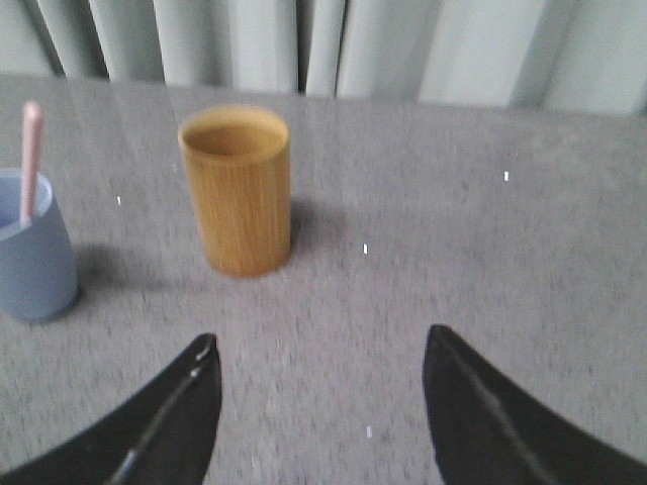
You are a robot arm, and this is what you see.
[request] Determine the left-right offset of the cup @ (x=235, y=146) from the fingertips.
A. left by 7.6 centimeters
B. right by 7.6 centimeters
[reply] A
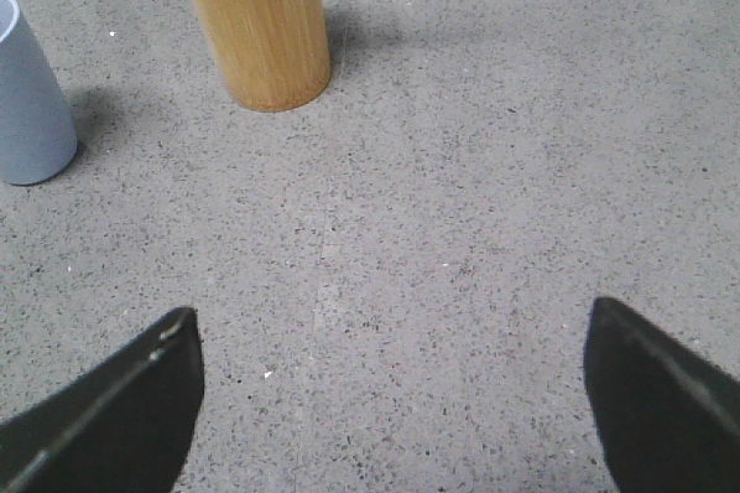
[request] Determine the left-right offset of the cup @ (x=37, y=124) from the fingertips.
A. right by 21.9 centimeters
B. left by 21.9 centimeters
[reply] B
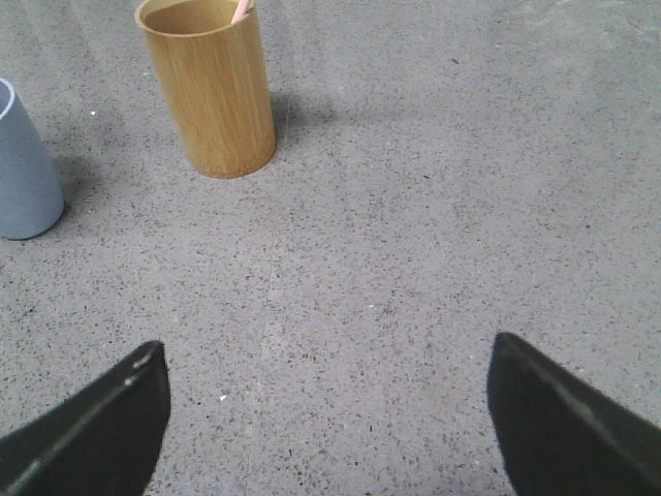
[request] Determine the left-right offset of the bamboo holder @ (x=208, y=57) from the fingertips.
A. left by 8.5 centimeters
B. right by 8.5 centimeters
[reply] A
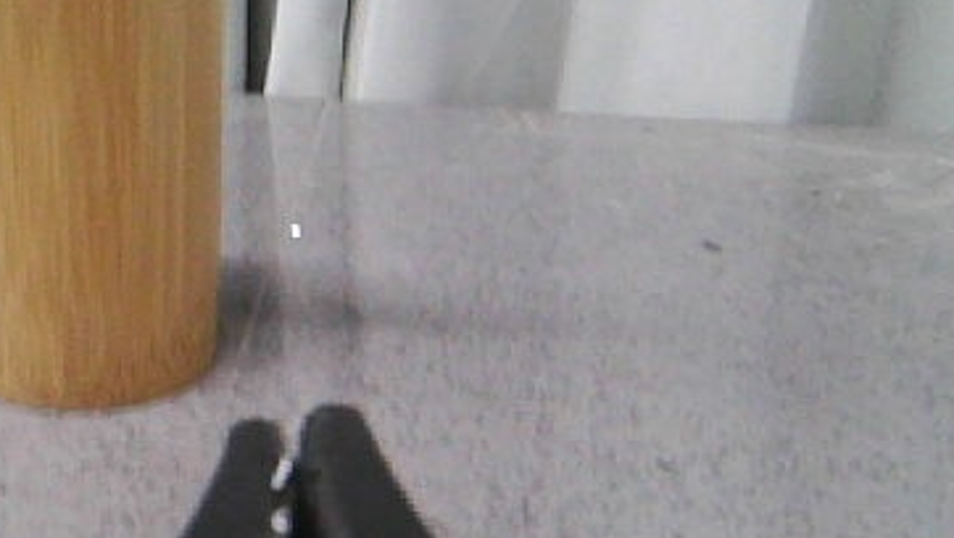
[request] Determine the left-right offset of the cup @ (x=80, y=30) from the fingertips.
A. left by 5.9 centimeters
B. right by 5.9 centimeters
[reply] A
